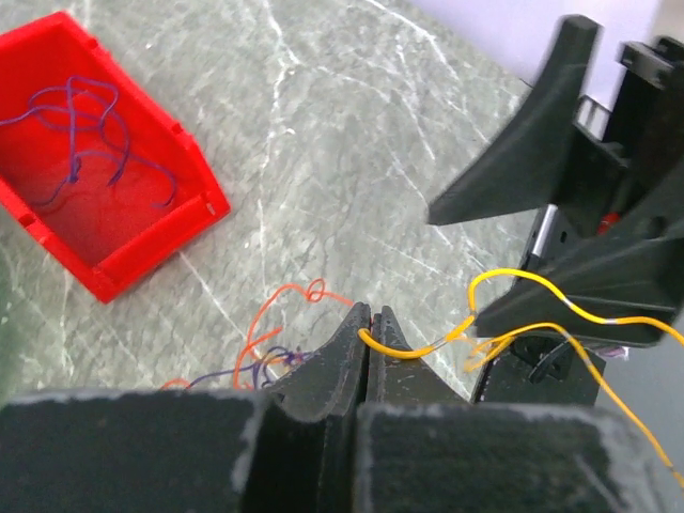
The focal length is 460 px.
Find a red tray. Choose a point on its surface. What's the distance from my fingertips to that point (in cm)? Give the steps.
Where the fingertips would meet: at (375, 313), depth ≈ 14.9 cm
Red tray: at (107, 234), depth ≈ 37.0 cm
Ahead = object depth - fingertip depth = 37.0 - 14.9 = 22.1 cm
Right of the fingertips ≈ -22.6 cm
Down from the fingertips ≈ -3.7 cm
Distance = √(ahead² + right² + down²) = √(22.1² + (-22.6)² + (-3.7)²) = 31.8 cm
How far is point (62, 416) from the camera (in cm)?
3.3
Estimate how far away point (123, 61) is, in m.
0.42
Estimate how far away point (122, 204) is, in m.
0.38
